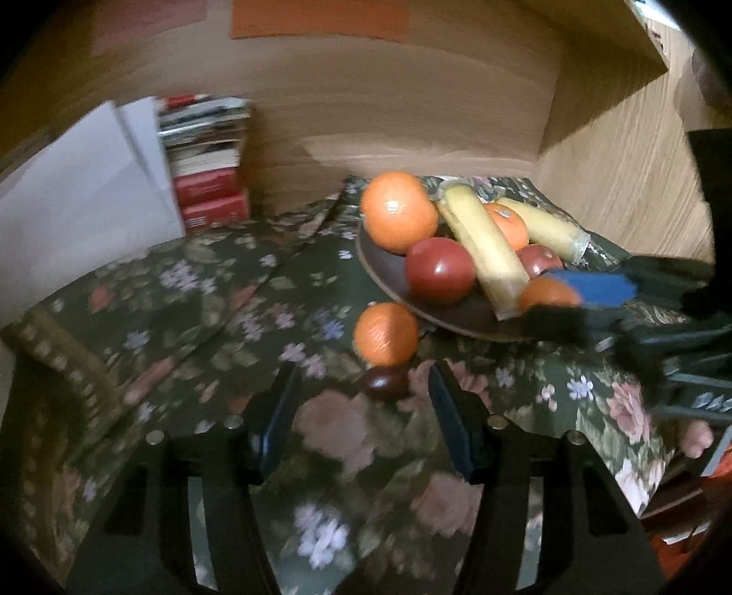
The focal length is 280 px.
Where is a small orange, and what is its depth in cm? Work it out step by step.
Pixel: (387, 331)
Edge pixels: (353, 334), (418, 334)
Span in pixels = 418 - 353 = 65 px
Physical span ≈ 3.7 cm
Distance = focal length · physical span / span in pixels = 280 · 3.7 / 65 = 15.9 cm
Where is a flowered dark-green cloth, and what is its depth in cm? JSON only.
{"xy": [171, 335], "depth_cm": 15.6}
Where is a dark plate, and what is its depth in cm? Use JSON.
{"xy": [471, 319], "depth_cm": 18.3}
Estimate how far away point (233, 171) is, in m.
0.21
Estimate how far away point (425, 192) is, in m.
0.20
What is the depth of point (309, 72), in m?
0.24
